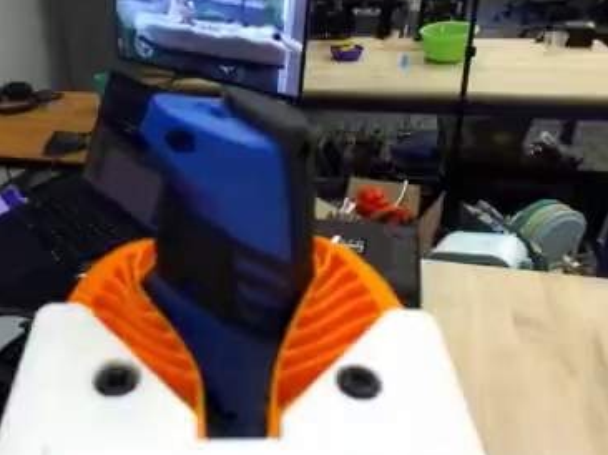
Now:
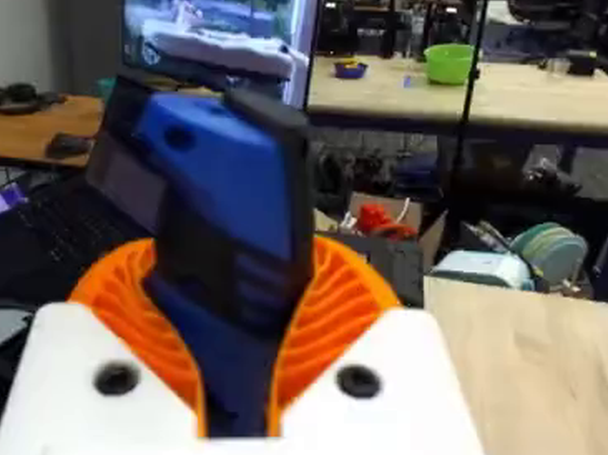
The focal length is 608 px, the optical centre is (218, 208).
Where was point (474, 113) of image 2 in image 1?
[472, 91]
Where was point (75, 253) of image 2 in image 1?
[76, 252]
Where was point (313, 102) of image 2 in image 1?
[308, 86]
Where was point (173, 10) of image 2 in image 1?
[164, 2]
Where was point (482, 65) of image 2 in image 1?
[478, 42]
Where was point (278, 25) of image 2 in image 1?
[270, 13]
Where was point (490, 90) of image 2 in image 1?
[488, 67]
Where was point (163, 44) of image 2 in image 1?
[157, 36]
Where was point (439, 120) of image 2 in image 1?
[437, 98]
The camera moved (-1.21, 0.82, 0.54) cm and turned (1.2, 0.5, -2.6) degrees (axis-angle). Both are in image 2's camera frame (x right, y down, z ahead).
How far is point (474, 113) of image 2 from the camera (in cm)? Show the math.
Same point in image 1: (472, 91)
Lens distortion: small
With the camera's turn undone = (472, 91) rotated by (-1.2, -0.5, 2.6) degrees = (470, 116)
Parallax in x = 470 - 474 = -4 px, too small to triangulate
Depth by eye ≈ 208.4 cm
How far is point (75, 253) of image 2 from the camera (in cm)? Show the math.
Same point in image 1: (76, 252)
Lens distortion: small
With the camera's turn undone = (76, 252) rotated by (-1.2, -0.5, 2.6) degrees = (68, 258)
Parallax in x = 68 - 75 = -7 px, too small to triangulate
Depth by eye ≈ 95.4 cm
